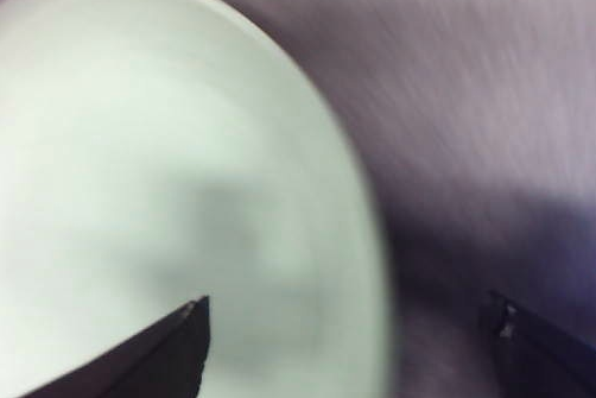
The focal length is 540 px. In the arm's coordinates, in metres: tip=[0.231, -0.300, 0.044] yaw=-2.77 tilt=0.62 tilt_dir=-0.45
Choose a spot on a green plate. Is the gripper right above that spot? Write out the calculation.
Green plate: at (138, 178)
Spot straight below the gripper: (346, 311)
Error right in the image: about -0.084 m
Error up in the image: about 0.039 m
Image right, in the arm's axes = (cos(yaw), sin(yaw)) = (cos(-2.77), sin(-2.77)) = (-0.932, -0.363)
Image up, in the arm's axes = (-sin(yaw), cos(yaw)) = (0.363, -0.932)
Move = error right * image right + error up * image up = -0.084 * (-0.932, -0.363) + 0.039 * (0.363, -0.932) = (0.092, -0.006) m
Target = tip + move = (0.231, -0.300) + (0.092, -0.006) = (0.323, -0.306) m
Distance to move = sqrt(0.092^2 + (-0.006)^2) = 0.092 m
Lined up (within 0.02 m)? 0.092 >= 0.02, so no
